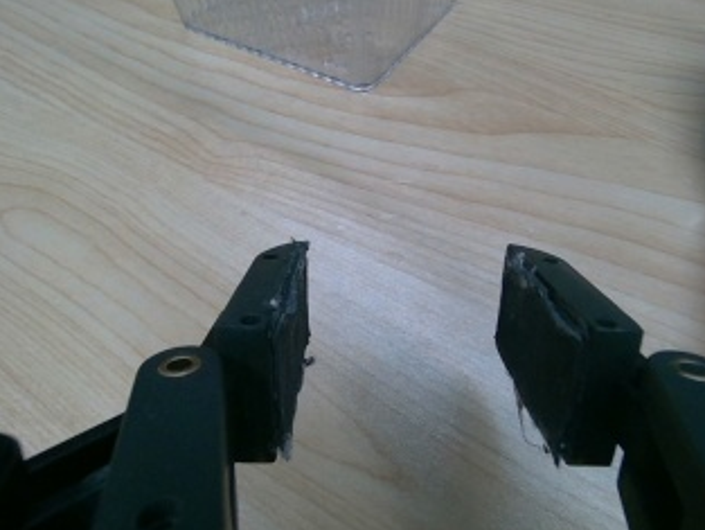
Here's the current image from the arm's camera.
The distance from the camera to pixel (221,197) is 16.1 centimeters.
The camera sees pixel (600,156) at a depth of 16.0 centimeters.
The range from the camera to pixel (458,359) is 12.6 centimeters.
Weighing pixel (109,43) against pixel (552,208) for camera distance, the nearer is pixel (552,208).
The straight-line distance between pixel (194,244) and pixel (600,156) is 13.4 centimeters.
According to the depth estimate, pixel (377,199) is 15.6 centimeters from the camera.
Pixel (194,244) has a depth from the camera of 15.1 centimeters.
